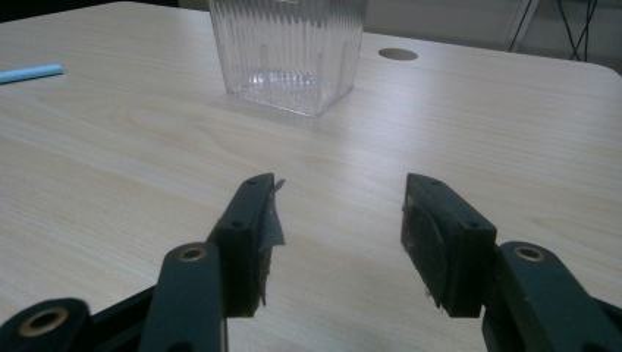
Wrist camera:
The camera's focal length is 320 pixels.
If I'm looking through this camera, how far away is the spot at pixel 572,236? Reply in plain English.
I'd say 168 mm.

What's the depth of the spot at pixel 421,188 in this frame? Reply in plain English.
Around 90 mm.

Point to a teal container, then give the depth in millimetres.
I can't spot any teal container.

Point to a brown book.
I don't see the brown book anywhere in the frame.

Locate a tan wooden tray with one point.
I'd need a view that shows the tan wooden tray, and this one doesn't.

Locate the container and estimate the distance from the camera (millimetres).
286,50, 237 mm

